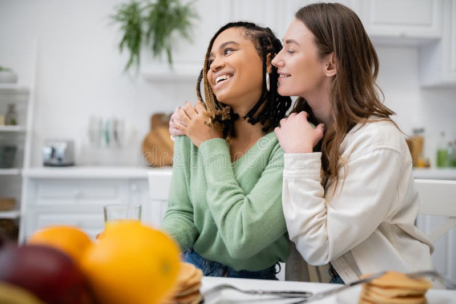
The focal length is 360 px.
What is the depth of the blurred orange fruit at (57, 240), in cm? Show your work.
Endpoints: (37, 231), (86, 250)
True span ≈ 5.7 cm
Span in the image = √((86 - 37)² + (250 - 231)²) = 53 px
Depth = focal length · true span / span in the image = 360 · 5.7 / 53 = 38.7 cm
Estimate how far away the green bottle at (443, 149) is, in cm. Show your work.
Endpoints: (442, 131), (442, 167)
True span ≈ 29.1 cm
Span in the image = 167 - 131 = 36 px
Depth = focal length · true span / span in the image = 360 · 29.1 / 36 = 291.0 cm
